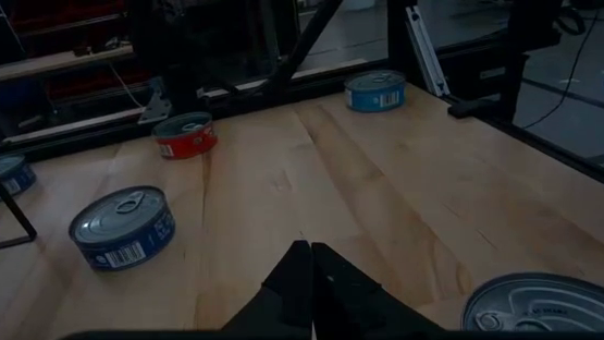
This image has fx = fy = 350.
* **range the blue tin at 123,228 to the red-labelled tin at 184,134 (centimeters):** 19.5
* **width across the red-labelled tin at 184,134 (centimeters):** 7.3
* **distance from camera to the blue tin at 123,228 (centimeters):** 29.4
